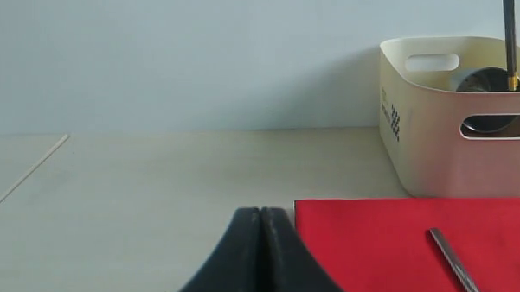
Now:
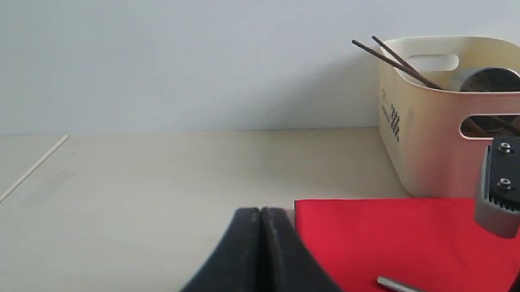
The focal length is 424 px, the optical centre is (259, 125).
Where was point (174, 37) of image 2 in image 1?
[174, 37]
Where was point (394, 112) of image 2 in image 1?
[394, 112]
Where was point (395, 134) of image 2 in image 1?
[396, 134]
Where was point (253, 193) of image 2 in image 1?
[254, 193]
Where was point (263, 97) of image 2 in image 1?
[263, 97]
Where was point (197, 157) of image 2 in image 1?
[198, 157]
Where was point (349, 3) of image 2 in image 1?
[349, 4]
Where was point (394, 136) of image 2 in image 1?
[394, 137]
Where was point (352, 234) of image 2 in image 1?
[352, 234]
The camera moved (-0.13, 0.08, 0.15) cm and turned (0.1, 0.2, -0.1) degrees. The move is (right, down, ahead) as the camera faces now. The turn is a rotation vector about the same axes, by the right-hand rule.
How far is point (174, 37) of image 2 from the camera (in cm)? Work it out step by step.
In image 1: (174, 37)
Lens distortion: small
Corrected for the turn = (174, 37) rotated by (-0.1, -0.2, 0.1) degrees = (173, 38)
Disparity in x = 173 - 174 = -1 px, too small to triangulate
Estimated depth: about 61.7 cm
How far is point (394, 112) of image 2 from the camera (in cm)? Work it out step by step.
In image 1: (394, 112)
Lens distortion: small
Corrected for the turn = (394, 112) rotated by (-0.1, -0.2, 0.1) degrees = (392, 113)
Disparity in x = 392 - 394 = -2 px, too small to triangulate
Estimated depth: about 52.5 cm
